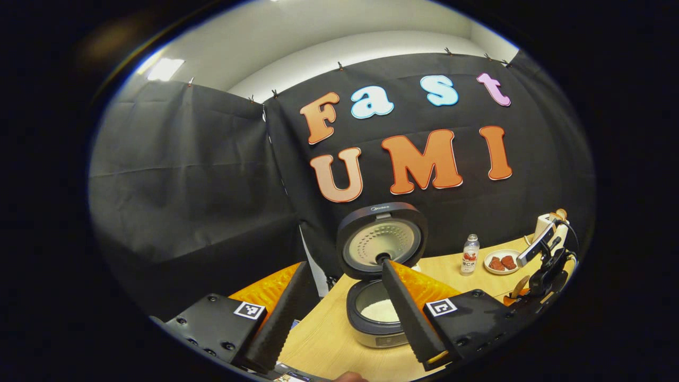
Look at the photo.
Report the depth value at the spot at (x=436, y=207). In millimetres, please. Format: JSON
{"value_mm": 714}
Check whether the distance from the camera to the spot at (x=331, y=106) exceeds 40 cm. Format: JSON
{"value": true}
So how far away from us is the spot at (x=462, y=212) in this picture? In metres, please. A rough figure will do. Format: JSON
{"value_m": 0.66}
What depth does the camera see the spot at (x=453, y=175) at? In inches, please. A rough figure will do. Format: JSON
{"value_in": 26}
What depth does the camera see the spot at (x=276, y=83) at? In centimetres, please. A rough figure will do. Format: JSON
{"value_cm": 106}
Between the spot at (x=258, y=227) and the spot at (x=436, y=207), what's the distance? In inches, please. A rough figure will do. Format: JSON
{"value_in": 36}
